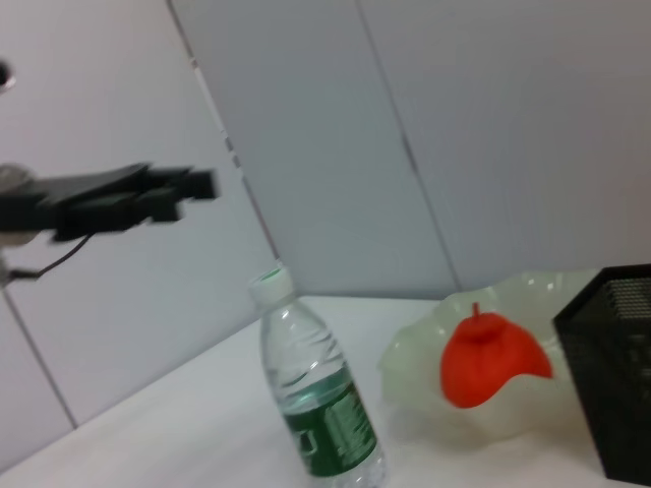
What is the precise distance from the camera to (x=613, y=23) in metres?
0.494

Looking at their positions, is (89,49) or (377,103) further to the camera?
(89,49)

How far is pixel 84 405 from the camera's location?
88.5 cm

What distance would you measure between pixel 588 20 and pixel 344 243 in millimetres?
481

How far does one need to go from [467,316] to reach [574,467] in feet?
0.666

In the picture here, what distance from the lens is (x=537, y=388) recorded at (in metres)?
0.408

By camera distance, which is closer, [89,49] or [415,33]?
[415,33]

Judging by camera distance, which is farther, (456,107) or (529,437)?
(456,107)

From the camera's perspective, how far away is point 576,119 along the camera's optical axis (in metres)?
0.554

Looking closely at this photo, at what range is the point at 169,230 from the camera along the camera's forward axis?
0.967 m

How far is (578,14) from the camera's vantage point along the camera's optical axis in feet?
1.681

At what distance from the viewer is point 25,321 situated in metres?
0.846

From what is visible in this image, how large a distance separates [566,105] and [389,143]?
237 millimetres

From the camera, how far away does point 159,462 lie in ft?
2.154

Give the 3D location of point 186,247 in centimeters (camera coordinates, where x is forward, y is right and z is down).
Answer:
(98.4, -23.2, 0.4)

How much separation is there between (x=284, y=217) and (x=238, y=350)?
0.754ft

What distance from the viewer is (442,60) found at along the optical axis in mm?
634

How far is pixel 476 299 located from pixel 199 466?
1.038 feet

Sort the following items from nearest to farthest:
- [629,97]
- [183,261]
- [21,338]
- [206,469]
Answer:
[629,97], [206,469], [21,338], [183,261]

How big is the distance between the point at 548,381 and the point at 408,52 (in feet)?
1.308

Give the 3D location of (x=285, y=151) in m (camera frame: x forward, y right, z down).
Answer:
(0.921, -0.070, -0.140)

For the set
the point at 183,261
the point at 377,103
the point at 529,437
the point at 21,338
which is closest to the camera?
the point at 529,437

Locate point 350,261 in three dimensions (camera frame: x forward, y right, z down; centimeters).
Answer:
(92.1, 2.7, 2.5)
